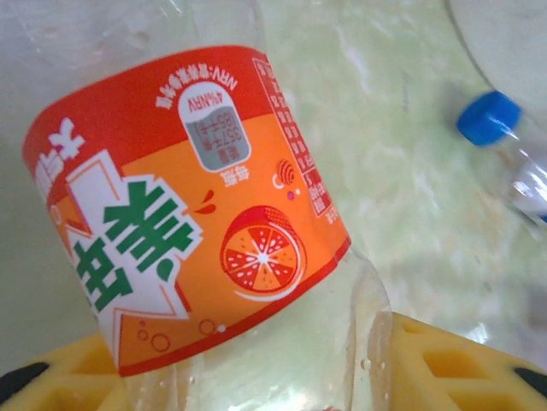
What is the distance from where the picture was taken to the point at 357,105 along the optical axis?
0.616 feet

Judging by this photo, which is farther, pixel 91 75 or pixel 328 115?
pixel 328 115

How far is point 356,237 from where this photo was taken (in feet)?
0.57

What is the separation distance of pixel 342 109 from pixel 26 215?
5.94 inches

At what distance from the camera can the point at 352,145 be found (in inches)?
7.16

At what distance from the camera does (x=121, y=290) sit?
0.06m

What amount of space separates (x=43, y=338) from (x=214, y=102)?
0.10 metres

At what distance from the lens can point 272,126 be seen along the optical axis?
68mm

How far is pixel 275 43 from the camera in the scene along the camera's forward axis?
17.0cm

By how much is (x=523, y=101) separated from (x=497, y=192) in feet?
0.24

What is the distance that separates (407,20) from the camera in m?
0.22

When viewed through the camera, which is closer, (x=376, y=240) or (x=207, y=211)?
(x=207, y=211)

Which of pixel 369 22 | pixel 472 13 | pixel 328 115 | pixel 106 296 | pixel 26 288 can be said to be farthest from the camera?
pixel 472 13

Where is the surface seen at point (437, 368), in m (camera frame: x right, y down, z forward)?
(0.035, 0.035, 0.070)

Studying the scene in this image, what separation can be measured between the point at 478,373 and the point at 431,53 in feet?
0.72

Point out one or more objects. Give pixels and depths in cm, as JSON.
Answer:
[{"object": "orange-labelled bottle", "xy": [197, 223], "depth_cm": 5.6}, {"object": "blue cap", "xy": [488, 117], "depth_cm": 19.3}]

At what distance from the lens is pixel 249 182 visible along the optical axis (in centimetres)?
6.1

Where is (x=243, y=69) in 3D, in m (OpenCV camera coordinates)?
(-0.006, -0.027, 0.067)
